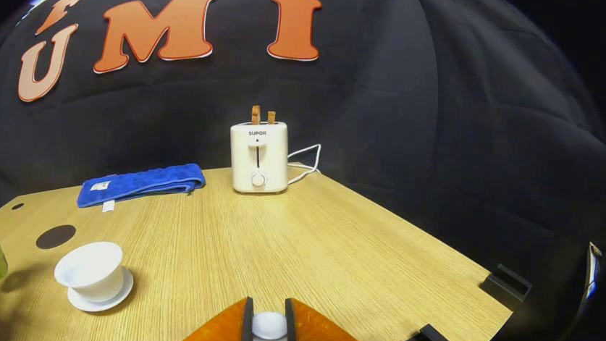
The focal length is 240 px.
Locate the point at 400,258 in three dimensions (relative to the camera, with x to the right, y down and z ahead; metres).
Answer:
(0.135, 0.126, 0.271)

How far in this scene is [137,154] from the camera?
56.9 centimetres

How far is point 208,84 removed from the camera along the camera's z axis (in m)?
0.602

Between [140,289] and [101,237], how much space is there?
0.609 ft

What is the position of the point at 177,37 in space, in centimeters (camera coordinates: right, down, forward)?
(-33.2, -46.7, 50.1)

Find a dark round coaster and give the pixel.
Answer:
(56,236)

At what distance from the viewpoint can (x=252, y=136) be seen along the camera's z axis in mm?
478

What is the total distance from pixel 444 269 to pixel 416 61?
2.297 ft

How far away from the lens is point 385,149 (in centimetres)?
75.6

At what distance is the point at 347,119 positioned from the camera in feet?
2.648

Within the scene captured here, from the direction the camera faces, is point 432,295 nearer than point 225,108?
Yes

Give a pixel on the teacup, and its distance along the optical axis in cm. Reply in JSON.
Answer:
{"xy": [90, 269], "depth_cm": 14.0}

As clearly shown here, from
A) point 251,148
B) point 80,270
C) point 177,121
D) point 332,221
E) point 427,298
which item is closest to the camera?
point 80,270

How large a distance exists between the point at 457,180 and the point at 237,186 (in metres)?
0.646

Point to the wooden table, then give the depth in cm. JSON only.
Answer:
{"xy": [307, 245], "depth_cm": 30.4}

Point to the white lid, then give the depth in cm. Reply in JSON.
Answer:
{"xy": [270, 339], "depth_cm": 8.6}

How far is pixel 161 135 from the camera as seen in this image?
588mm

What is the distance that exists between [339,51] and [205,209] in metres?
0.706

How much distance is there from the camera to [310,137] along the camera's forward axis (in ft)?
2.590

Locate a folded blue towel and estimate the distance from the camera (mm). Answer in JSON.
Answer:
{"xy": [141, 184], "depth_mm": 475}

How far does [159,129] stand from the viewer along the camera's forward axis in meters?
0.580

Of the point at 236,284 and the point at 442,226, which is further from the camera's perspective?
the point at 442,226

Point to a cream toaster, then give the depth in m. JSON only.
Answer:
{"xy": [258, 157], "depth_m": 0.491}
